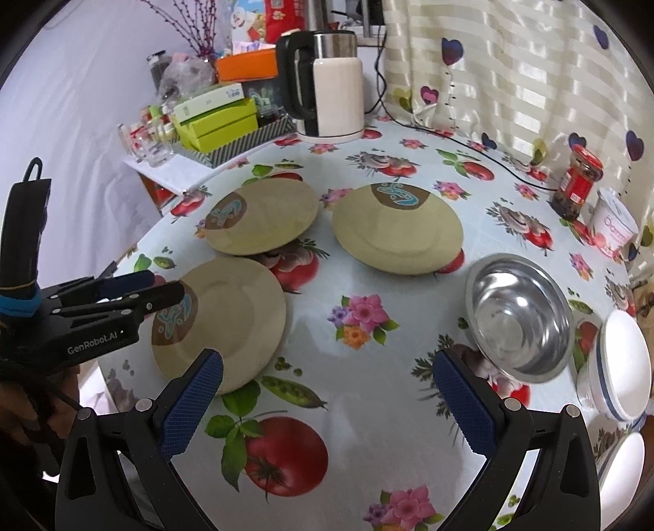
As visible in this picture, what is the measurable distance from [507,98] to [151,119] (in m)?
1.073

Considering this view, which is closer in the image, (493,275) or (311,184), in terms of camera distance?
(493,275)

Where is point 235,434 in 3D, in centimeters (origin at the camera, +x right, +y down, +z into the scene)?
(-7.2, 12.5, 16.3)

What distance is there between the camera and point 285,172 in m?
0.381

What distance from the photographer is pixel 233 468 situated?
0.146 m

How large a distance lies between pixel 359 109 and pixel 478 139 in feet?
0.930

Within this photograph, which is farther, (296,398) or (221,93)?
(221,93)

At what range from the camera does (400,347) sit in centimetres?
19.8

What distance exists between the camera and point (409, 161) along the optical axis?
14.98 inches

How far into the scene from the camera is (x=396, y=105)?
0.469 metres

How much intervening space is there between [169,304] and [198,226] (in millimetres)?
194

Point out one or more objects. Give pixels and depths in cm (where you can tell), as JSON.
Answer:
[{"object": "steel bowl", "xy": [519, 319], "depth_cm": 19.6}, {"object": "red-lidded jar", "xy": [576, 184]}, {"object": "blue band", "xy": [602, 374]}]

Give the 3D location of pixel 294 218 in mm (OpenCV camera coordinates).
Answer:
(-38, -70, 288)

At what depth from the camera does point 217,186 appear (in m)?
0.380

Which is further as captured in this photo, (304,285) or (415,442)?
(304,285)

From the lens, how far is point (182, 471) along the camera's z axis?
14.0 cm

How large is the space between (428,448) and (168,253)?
36.8 centimetres

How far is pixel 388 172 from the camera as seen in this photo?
1.176ft
